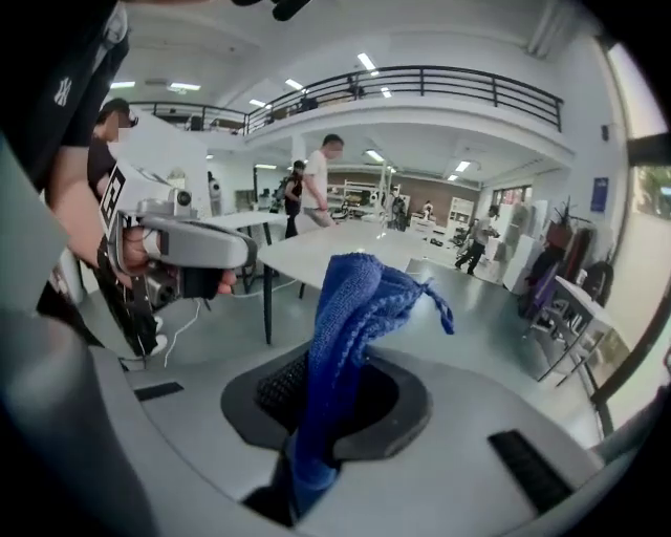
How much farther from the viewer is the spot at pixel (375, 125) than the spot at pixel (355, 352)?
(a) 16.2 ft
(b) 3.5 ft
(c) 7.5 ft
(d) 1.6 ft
(c) 7.5 ft

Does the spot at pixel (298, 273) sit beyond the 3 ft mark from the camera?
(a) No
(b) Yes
(a) No

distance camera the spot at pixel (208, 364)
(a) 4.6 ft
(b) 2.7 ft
(b) 2.7 ft

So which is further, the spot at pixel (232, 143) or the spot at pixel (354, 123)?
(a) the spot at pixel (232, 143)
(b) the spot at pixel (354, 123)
(a) the spot at pixel (232, 143)

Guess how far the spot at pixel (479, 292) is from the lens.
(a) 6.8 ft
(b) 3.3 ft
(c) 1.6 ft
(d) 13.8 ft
(a) 6.8 ft

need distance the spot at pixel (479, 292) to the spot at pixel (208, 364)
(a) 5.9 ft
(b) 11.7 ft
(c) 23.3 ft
(b) 11.7 ft

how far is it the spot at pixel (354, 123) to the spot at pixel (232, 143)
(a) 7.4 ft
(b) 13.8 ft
(b) 13.8 ft

